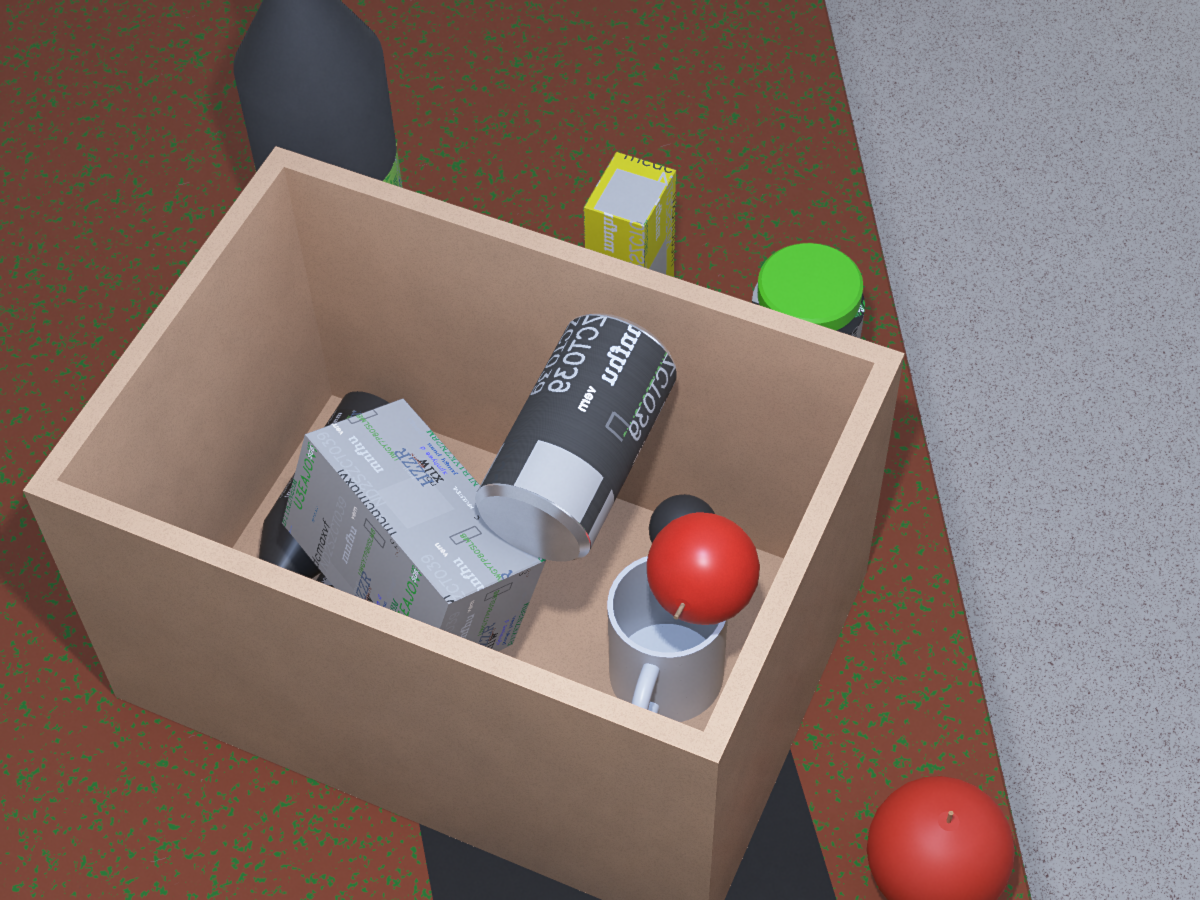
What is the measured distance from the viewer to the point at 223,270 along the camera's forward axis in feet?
3.66

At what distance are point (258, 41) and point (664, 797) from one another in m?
0.49

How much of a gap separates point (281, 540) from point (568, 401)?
0.25 m

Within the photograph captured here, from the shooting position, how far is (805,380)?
1.09 m

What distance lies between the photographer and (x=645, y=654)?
1.11 meters

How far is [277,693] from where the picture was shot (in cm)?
108.3

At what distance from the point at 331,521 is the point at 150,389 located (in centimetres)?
12.0

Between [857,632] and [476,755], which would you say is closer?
[476,755]

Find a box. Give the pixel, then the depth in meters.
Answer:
(407,527), 1.055 meters

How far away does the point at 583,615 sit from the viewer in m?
1.22

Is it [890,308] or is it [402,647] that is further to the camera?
[890,308]

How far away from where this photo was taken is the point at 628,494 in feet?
4.13

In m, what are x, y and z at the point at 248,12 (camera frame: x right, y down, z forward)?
(-0.270, -0.336, 1.538)

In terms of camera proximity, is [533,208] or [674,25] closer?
[533,208]

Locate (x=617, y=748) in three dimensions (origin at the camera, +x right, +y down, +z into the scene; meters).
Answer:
(0.008, 0.142, 0.955)

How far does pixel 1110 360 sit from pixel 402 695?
1563 millimetres

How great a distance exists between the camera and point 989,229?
2510 millimetres

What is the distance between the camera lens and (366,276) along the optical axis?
119.3 centimetres
